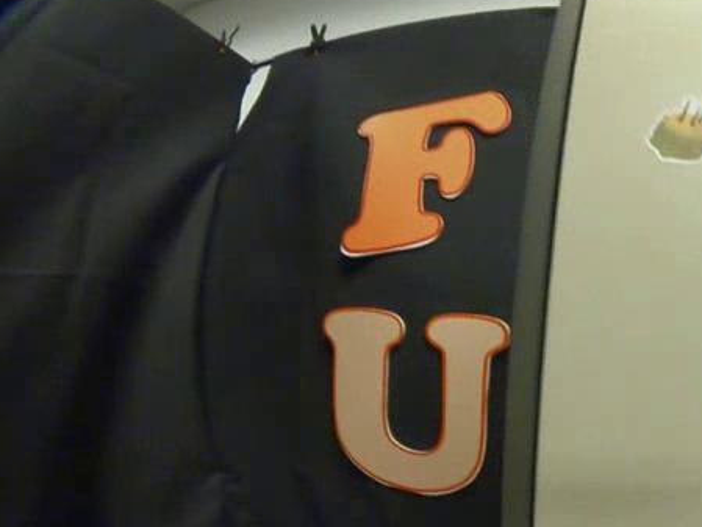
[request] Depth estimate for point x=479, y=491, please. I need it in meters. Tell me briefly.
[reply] 0.685 m or so.
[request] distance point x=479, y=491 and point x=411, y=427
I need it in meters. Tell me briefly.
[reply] About 0.159 m apart.
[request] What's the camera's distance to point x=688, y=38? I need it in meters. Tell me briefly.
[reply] Estimated at 0.254 m.
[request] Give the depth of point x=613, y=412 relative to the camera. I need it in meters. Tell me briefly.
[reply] Looks like 0.228 m.
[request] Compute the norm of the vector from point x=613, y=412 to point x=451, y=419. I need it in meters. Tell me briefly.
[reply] Around 0.531 m.
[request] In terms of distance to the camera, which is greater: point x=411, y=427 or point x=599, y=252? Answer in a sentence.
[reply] I think point x=411, y=427.
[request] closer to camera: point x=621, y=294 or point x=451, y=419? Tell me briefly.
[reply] Point x=621, y=294, by the look of it.
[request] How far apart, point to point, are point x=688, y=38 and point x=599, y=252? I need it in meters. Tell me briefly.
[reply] About 0.188 m apart.
